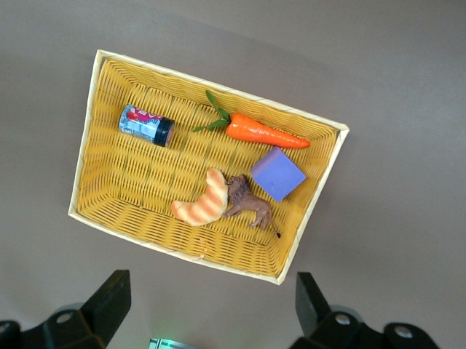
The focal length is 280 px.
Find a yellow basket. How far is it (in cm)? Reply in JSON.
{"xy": [128, 179], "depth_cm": 51.8}
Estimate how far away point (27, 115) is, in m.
0.497
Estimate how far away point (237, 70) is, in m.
0.464
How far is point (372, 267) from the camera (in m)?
0.541
